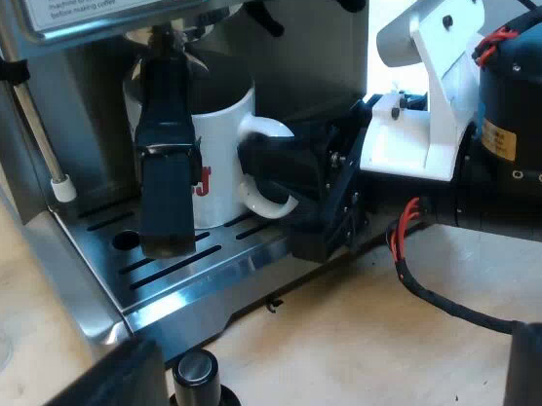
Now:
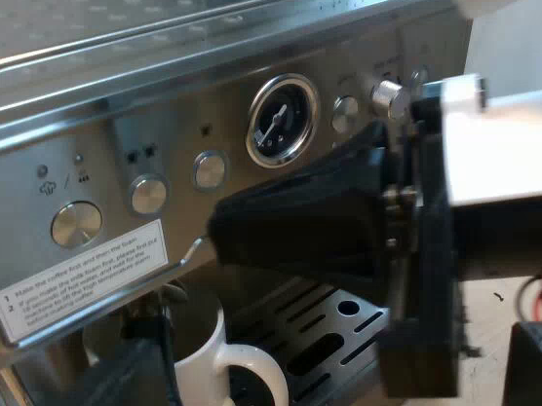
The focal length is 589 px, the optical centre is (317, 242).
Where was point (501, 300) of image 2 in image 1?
hidden
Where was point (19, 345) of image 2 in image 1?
[44, 36]
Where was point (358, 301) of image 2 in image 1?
hidden
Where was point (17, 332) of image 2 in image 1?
[41, 21]
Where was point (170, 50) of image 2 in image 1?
out of view
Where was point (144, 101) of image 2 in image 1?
out of view
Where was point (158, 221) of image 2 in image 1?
out of view
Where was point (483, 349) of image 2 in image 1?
hidden
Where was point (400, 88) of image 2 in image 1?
out of view
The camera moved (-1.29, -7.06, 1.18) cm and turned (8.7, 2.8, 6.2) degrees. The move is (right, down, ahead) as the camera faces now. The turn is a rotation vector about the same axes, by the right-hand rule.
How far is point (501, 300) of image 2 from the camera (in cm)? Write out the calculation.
Same point in image 1: hidden, so can't triangulate
Depth ≈ 59.8 cm
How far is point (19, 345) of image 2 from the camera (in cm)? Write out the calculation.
Same point in image 1: (44, 36)
Lens distortion: small
Without the rotation = (44, 36) rotated by (-8.7, -2.8, -6.2) degrees = (3, 159)
Parallax in y = 159 - 345 = -186 px
Pixels from centre = 159 - 242 = -83 px
Depth = (focal length × move down - pixels from centre × move ahead) / parallax = (589 × (-7.06) - (-83) × 1.18) / (-186) = (-4158.34 - (-97.94)) / (-186) = -4060.4 / (-186) = 21.8 cm
